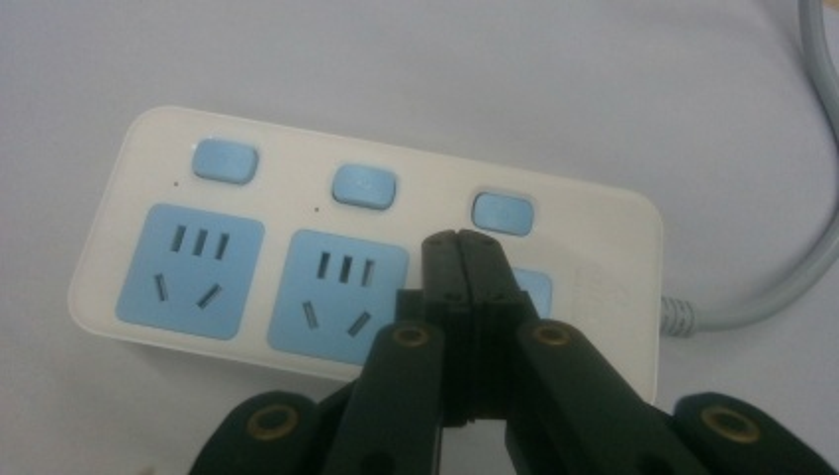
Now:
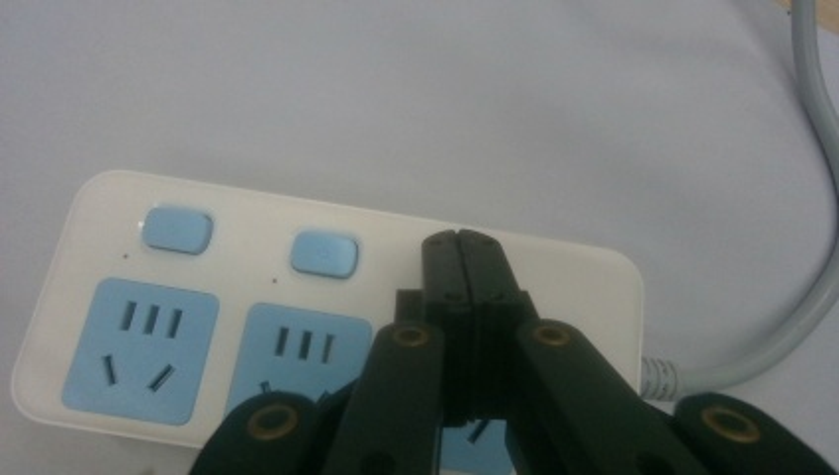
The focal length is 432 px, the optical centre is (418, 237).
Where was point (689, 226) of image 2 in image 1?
[701, 185]
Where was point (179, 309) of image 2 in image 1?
[226, 234]
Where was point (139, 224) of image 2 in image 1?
[189, 155]
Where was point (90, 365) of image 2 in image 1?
[142, 283]
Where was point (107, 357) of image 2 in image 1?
[158, 276]
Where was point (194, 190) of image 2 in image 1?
[241, 126]
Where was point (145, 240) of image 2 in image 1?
[195, 170]
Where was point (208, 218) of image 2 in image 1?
[255, 152]
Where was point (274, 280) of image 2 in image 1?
[316, 209]
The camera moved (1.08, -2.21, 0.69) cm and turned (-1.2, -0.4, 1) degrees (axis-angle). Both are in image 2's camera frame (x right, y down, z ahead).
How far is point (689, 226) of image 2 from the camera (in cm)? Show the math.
In image 1: (701, 185)
Lens distortion: small
Without the rotation = (701, 185) rotated by (1.2, 0.4, -1) degrees = (705, 171)
Shift in y = 171 - 226 = -55 px
Pixels from centre = 171 - 237 = -66 px
Depth = (focal length × move down - pixels from centre × move ahead) / shift = (432 × (-2.21) - (-66) × 0.69) / (-55) = (-954.72 - (-45.54)) / (-55) = -909.18 / (-55) = 16.5 cm
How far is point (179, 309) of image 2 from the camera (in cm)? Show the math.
In image 1: (226, 234)
Lens distortion: small
Without the rotation = (226, 234) rotated by (1.2, 0.4, -1) degrees = (229, 228)
Shift in y = 228 - 309 = -81 px
Pixels from centre = 228 - 237 = -9 px
Depth = (focal length × move down - pixels from centre × move ahead) / shift = (432 × (-2.21) - (-9) × 0.69) / (-81) = (-954.72 - (-6.21)) / (-81) = -948.51 / (-81) = 11.7 cm
